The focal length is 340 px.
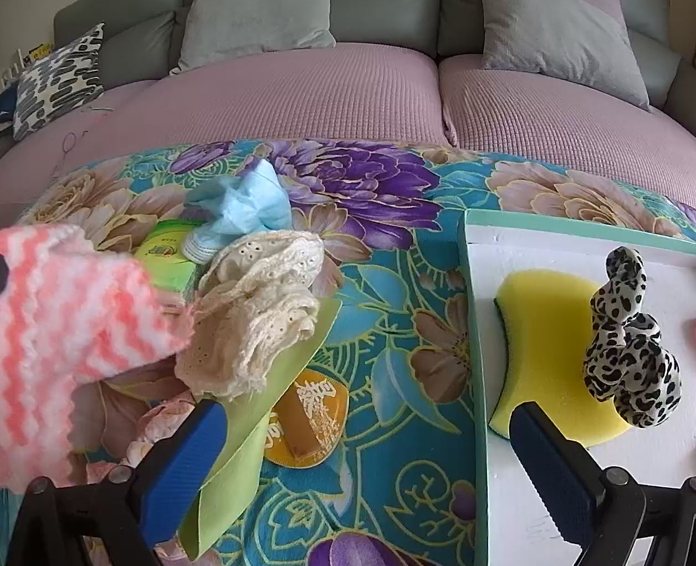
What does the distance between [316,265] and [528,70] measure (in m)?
0.648

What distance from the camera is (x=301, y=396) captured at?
0.155 metres

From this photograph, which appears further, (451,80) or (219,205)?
(451,80)

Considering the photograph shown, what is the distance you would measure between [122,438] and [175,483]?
13.3cm

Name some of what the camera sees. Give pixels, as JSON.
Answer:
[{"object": "tray", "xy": [476, 355]}, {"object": "pink cloth", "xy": [27, 344]}]

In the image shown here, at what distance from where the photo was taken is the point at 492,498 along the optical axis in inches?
5.07

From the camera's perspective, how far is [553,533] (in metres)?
0.111

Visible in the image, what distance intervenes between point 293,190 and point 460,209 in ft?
0.452

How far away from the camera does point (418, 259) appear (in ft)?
0.741

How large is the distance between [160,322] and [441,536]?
0.537 feet

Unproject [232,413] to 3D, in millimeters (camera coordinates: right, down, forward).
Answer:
(-54, 59, 143)

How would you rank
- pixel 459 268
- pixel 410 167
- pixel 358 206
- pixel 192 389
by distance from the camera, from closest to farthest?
pixel 192 389
pixel 459 268
pixel 358 206
pixel 410 167

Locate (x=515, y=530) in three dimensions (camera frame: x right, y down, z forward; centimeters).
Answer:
(7.9, 11.7, 11.6)

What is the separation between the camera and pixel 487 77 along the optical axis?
498 millimetres

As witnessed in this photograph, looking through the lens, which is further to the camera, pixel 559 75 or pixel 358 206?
pixel 559 75

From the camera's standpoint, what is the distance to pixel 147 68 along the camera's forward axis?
0.792 metres

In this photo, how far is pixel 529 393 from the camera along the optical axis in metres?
0.132

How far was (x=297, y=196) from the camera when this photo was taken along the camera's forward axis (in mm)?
275
